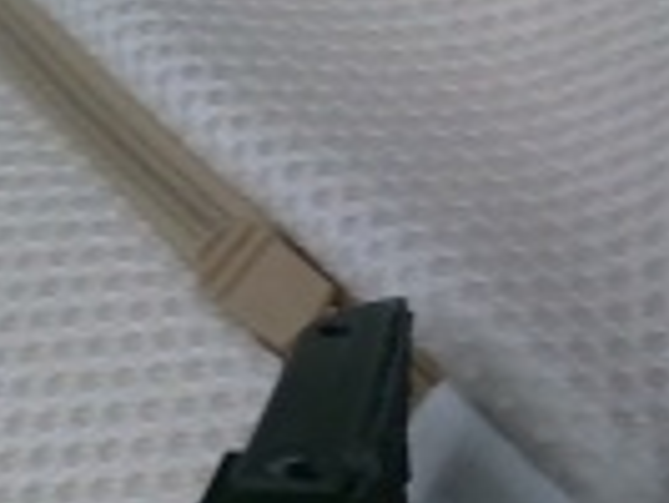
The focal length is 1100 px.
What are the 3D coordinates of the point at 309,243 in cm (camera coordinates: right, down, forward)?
(-0.2, -0.1, 11.8)

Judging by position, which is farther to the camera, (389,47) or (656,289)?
(389,47)

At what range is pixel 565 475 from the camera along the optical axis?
0.094 metres

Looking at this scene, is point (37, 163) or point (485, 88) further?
point (37, 163)

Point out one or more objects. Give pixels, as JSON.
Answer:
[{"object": "mesh", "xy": [545, 7]}]

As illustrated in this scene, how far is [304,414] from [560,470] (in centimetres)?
2.9

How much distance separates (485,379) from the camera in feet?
0.328

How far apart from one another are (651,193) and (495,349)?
0.073 ft

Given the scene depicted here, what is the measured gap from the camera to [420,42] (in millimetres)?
133

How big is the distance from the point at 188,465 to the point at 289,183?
3.4cm

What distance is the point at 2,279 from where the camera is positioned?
0.134 m

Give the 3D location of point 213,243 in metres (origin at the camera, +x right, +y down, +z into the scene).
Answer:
(-0.013, -0.001, 0.124)

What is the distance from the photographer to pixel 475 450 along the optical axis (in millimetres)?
97

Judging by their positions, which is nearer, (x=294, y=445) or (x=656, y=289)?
(x=294, y=445)

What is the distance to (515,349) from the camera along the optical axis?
10.0cm

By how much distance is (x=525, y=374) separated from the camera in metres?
0.099

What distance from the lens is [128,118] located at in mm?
144

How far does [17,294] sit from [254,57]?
40mm
